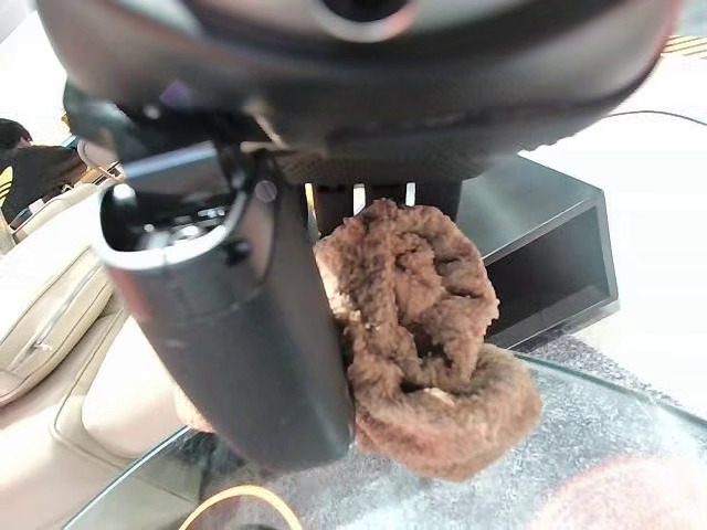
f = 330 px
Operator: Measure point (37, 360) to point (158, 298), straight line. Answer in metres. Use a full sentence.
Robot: The actual distance between point (37, 360) and point (158, 298) is close to 0.557 metres.
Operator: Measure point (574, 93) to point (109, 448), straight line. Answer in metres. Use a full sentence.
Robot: The actual distance between point (574, 93) and point (109, 448) is close to 0.570 metres.
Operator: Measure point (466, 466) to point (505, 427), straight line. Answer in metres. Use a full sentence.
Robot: The actual distance between point (466, 466) and point (505, 427) is close to 0.012 metres.
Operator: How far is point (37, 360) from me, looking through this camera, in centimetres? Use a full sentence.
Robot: The camera sees point (37, 360) at a depth of 43.5 centimetres.
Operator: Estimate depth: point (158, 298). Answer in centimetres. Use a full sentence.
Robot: The camera sees point (158, 298) at a depth of 5.2 centimetres.
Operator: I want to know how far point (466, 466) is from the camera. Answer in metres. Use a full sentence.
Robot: The range from the camera to point (466, 466) is 0.073 metres.
